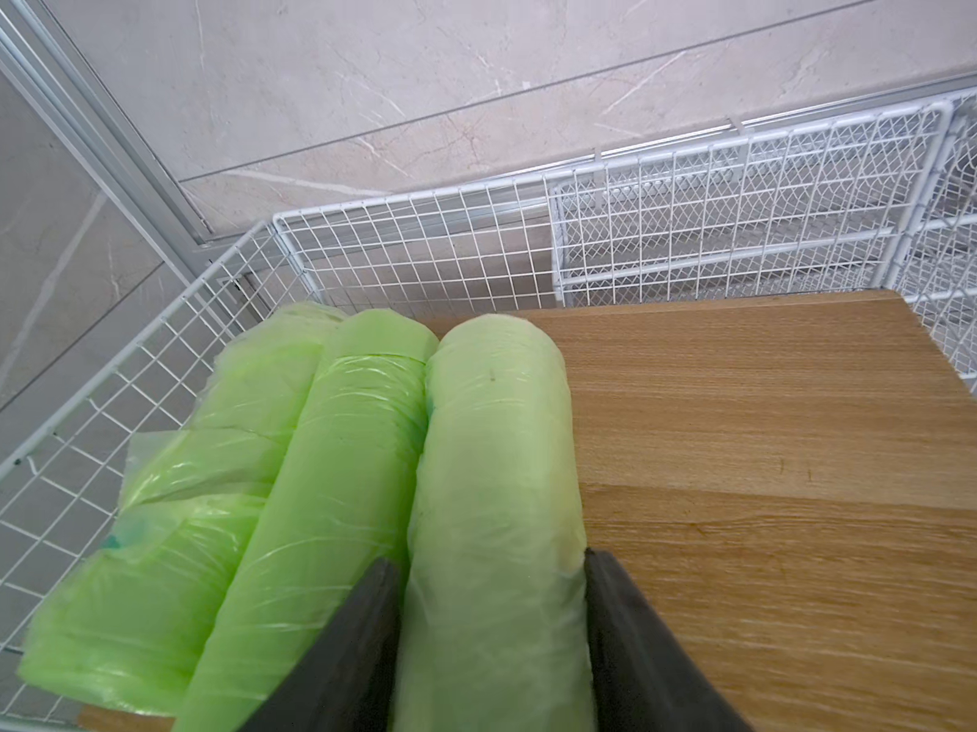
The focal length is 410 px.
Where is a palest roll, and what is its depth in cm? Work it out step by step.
Location: (494, 456)
Edge pixels: (410, 523), (583, 523)
Size in pixels = 583 - 410 = 173 px
True size ≈ 4.2 cm
Depth = focal length * true size / size in pixels = 410 * 4.2 / 173 = 10.0 cm
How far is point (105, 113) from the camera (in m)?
0.32
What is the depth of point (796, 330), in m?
0.17
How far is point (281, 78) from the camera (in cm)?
30.1
